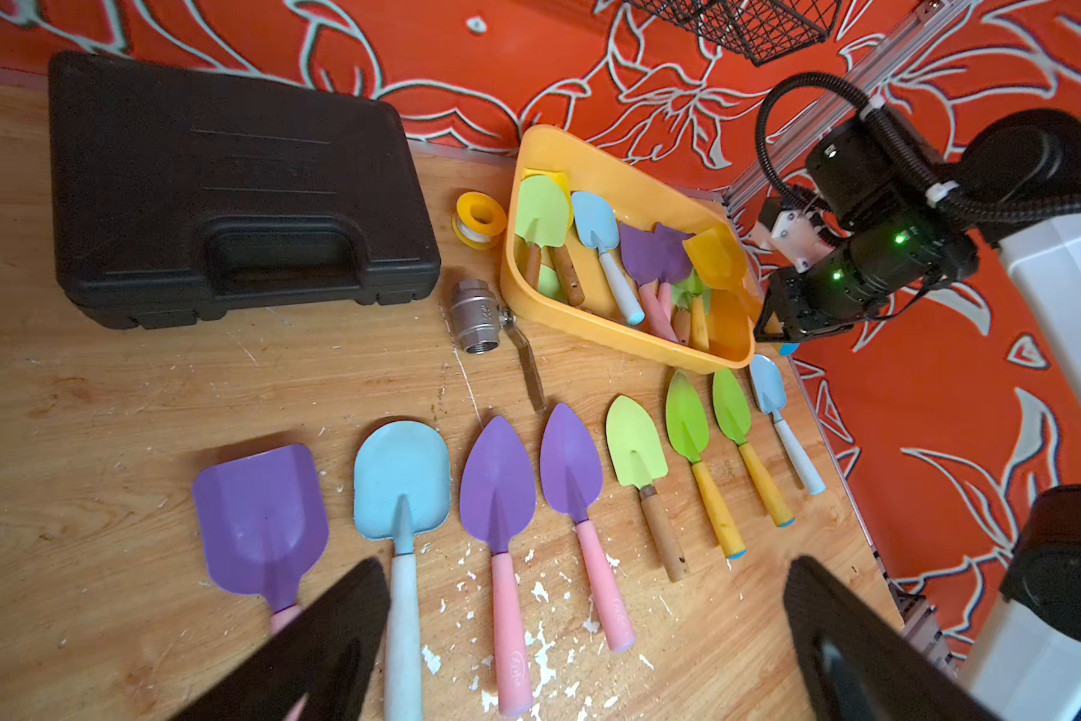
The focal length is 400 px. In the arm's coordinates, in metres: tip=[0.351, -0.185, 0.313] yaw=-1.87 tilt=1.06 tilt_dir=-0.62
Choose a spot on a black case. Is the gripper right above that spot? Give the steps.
Black case: pixel (238, 191)
Where the gripper would land: (405, 586)
Gap right in the image ≈ -0.177 m
Gap up in the image ≈ 0.245 m
Image right, in the arm's axes = (cos(yaw), sin(yaw)) = (cos(-1.87), sin(-1.87)) = (-0.295, -0.956)
Image up, in the arm's axes = (-sin(yaw), cos(yaw)) = (0.956, -0.295)
Move = gap right * image right + gap up * image up = -0.177 * (-0.295, -0.956) + 0.245 * (0.956, -0.295) = (0.286, 0.097) m
Target = tip + move = (0.351, -0.185) + (0.286, 0.097) = (0.637, -0.088) m
Distance to move = sqrt(0.286^2 + 0.097^2) = 0.302 m
Lined up (within 0.02 m)? 0.302 >= 0.02, so no
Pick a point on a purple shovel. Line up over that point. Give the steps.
Purple shovel: pixel (498, 486)
Where the gripper would land: (405, 586)
Gap right in the image ≈ 0.068 m
Gap up in the image ≈ 0.077 m
Image right, in the arm's axes = (cos(yaw), sin(yaw)) = (cos(-1.87), sin(-1.87)) = (-0.295, -0.956)
Image up, in the arm's axes = (-sin(yaw), cos(yaw)) = (0.956, -0.295)
Move = gap right * image right + gap up * image up = 0.068 * (-0.295, -0.956) + 0.077 * (0.956, -0.295) = (0.054, -0.088) m
Target = tip + move = (0.351, -0.185) + (0.054, -0.088) = (0.405, -0.273) m
Distance to move = sqrt(0.054^2 + (-0.088)^2) = 0.103 m
Lined up already (within 0.02 m)? 0.103 >= 0.02, so no
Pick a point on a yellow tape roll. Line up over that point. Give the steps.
Yellow tape roll: pixel (478, 223)
Where the gripper would land: (405, 586)
Gap right in the image ≈ 0.007 m
Gap up in the image ≈ 0.334 m
Image right, in the arm's axes = (cos(yaw), sin(yaw)) = (cos(-1.87), sin(-1.87)) = (-0.295, -0.956)
Image up, in the arm's axes = (-sin(yaw), cos(yaw)) = (0.956, -0.295)
Move = gap right * image right + gap up * image up = 0.007 * (-0.295, -0.956) + 0.334 * (0.956, -0.295) = (0.317, -0.105) m
Target = tip + move = (0.351, -0.185) + (0.317, -0.105) = (0.668, -0.290) m
Distance to move = sqrt(0.317^2 + (-0.105)^2) = 0.334 m
Lined up already (within 0.02 m)? 0.334 >= 0.02, so no
